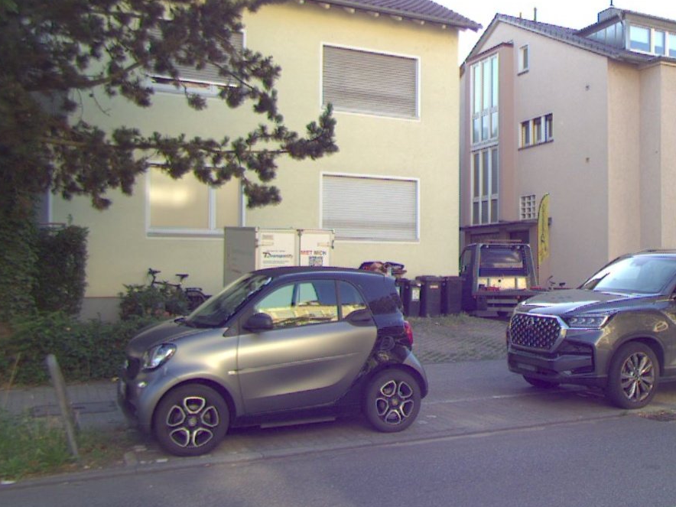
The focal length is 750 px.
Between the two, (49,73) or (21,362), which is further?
(49,73)

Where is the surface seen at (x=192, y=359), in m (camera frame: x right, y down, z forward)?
(-1.19, 0.87, 6.71)

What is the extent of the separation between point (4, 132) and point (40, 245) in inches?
257

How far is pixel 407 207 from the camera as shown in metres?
20.1

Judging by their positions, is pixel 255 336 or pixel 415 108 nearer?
pixel 255 336

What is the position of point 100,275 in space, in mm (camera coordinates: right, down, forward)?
(-5010, 467, 17503)

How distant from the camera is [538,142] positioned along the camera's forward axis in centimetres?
2556

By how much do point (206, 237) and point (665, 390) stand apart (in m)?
11.9

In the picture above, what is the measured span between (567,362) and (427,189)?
40.4 feet

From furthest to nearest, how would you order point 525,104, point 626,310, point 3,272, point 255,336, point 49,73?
point 525,104, point 3,272, point 49,73, point 626,310, point 255,336

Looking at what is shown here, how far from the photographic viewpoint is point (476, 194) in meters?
28.8

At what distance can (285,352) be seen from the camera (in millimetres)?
6970

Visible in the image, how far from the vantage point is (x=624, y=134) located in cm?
2260

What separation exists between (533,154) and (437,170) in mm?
6999

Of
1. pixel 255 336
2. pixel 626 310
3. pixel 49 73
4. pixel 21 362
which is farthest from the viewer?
pixel 49 73

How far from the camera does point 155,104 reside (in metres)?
17.9

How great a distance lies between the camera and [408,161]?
20006 millimetres

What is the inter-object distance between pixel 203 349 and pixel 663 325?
5.25 metres

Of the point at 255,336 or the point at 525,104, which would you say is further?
the point at 525,104

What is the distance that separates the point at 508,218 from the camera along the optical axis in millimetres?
26124

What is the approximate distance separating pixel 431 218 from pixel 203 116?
626 cm

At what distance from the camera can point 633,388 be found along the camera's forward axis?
323 inches

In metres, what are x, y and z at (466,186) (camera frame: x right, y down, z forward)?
(5.11, -2.55, 29.50)
